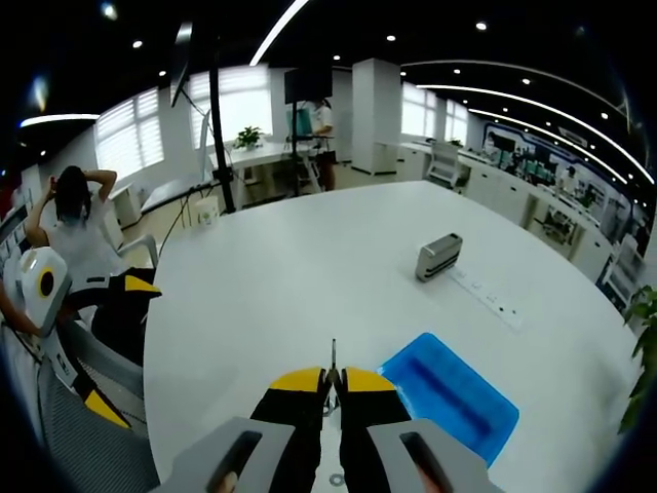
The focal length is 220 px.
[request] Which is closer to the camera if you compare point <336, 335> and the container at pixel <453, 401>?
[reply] The container at pixel <453, 401>, it seems.
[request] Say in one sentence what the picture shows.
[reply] The picture shows a gripper held over a white table with a few objects on it, in a busy office.
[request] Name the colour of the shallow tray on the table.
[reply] The tray is blue.
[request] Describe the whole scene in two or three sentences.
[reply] A wide-angle view shows a large white table in an office, with a gripper with yellow-tipped jaws reaching in from the bottom edge. A shallow tray, a small metallic-looking block-shaped object and a white power strip lie on the table. Around it are people, desks, plants and bright windows under a dark ceiling with curved strip lights.
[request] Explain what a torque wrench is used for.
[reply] A torque wrench is used to tighten a nut or bolt to a specific torque.
